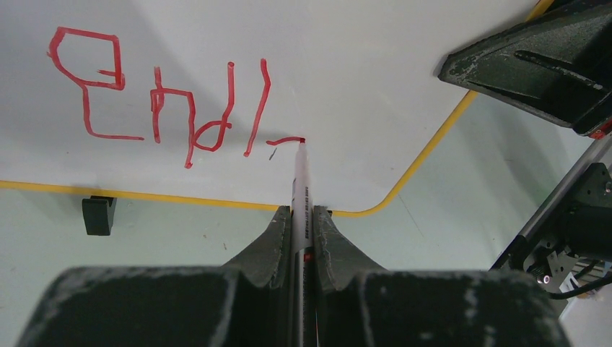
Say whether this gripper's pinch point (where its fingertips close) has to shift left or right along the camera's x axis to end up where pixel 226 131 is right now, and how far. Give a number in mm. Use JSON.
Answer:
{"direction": "left", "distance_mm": 44}

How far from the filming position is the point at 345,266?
77 millimetres

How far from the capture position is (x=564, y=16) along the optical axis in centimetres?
14.0

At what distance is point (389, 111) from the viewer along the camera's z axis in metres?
0.181

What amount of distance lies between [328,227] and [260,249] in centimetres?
2.9

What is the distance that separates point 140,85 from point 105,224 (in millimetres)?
102

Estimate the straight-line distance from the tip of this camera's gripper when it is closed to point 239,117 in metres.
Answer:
0.064

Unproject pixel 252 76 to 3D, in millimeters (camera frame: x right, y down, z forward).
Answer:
(-27, -48, 152)

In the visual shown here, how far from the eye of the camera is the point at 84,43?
129mm

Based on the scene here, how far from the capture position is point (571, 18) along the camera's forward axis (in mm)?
139

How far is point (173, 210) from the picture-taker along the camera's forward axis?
9.11 inches

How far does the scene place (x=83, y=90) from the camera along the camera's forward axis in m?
0.144

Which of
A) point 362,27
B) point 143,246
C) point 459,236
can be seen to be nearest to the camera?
point 362,27

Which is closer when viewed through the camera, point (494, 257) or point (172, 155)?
point (172, 155)

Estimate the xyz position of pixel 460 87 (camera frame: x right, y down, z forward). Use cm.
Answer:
(8.6, -4.9, 17.5)

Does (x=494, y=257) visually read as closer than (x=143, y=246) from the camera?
No

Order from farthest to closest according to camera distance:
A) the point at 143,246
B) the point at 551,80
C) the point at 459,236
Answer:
1. the point at 459,236
2. the point at 143,246
3. the point at 551,80

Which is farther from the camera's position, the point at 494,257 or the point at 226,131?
the point at 494,257

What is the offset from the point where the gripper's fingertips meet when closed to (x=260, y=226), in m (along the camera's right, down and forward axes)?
(-0.038, 0.024, 0.106)

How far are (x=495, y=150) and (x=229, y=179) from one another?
310mm

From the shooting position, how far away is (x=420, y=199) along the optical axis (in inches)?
12.47

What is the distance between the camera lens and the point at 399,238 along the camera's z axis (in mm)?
307

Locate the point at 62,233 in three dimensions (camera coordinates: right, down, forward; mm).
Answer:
(-165, 40, 206)

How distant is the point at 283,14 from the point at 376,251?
230 millimetres

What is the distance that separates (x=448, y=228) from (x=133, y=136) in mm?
304

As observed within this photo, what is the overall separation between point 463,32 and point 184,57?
134mm

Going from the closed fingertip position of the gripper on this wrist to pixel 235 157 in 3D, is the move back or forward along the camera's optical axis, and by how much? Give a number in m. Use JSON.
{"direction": "forward", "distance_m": 0.041}
